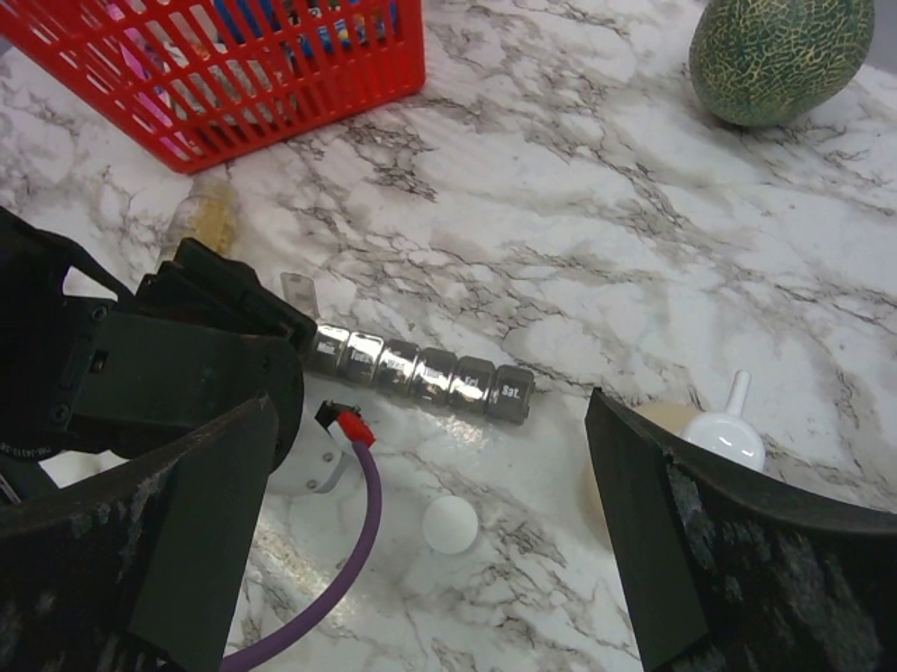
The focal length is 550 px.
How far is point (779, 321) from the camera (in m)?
0.405
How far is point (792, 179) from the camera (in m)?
0.446
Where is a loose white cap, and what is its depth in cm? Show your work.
Location: (450, 522)
Edges: (441, 552), (459, 497)
Size in pixels = √((459 − 441)² + (552 − 497)²) = 58 px
Real size ≈ 3.8 cm
Depth = focal length × real size / size in pixels = 550 × 3.8 / 58 = 36.0 cm
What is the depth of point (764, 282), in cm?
41.8
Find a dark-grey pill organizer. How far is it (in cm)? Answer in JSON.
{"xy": [421, 371], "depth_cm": 40.1}
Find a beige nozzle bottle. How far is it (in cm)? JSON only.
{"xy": [729, 437], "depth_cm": 19.8}
